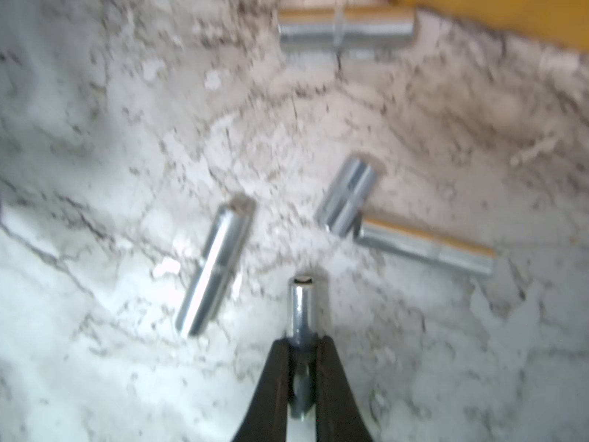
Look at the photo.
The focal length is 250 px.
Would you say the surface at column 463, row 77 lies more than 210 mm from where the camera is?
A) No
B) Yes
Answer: A)
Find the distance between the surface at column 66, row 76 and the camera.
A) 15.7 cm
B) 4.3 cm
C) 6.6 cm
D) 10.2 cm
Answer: D)
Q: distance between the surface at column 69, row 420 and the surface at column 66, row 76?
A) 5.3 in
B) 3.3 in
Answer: A)
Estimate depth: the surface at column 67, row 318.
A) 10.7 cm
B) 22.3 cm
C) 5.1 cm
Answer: A)
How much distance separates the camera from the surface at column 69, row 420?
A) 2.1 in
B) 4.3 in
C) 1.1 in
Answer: B)
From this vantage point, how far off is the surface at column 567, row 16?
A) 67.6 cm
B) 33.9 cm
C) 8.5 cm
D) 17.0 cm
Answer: C)
